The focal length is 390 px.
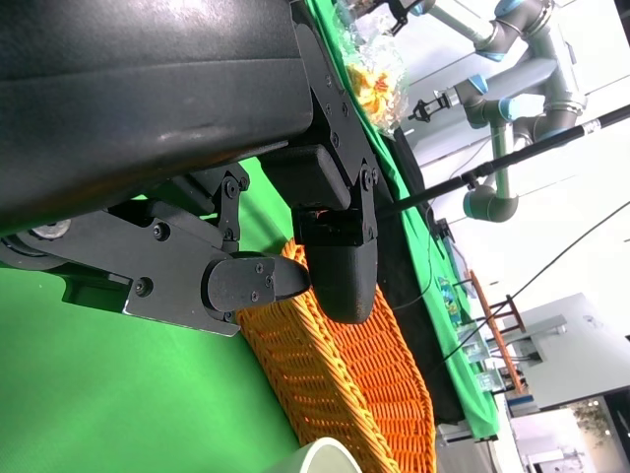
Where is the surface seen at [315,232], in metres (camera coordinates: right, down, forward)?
(-0.002, -0.002, 0.143)

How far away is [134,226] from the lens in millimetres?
82

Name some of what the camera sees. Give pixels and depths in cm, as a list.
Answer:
- basket (345, 385): 29.3 cm

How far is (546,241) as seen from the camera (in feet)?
6.722

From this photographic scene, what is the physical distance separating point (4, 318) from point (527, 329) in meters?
1.690

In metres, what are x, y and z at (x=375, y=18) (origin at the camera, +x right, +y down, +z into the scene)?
(0.125, -0.512, 0.896)

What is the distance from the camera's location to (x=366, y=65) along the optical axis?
0.884 meters

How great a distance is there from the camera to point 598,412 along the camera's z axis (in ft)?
15.381

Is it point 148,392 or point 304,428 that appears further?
point 304,428

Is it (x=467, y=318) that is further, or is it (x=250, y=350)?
(x=467, y=318)

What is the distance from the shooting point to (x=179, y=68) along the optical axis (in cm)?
6.2

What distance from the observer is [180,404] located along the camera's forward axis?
249 millimetres

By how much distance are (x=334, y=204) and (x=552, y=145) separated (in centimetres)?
85.8

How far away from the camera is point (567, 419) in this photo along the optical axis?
4747mm

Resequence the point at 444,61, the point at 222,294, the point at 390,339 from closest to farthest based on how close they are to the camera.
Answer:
the point at 222,294 < the point at 390,339 < the point at 444,61

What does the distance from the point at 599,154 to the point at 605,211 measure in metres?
0.299

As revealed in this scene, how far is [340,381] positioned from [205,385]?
0.099 meters

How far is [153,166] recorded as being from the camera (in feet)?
0.198
